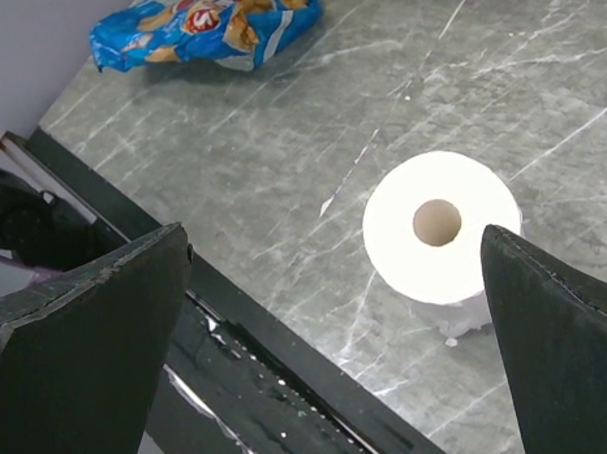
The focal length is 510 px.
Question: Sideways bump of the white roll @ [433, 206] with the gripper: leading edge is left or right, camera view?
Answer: right

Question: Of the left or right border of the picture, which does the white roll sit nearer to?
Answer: right

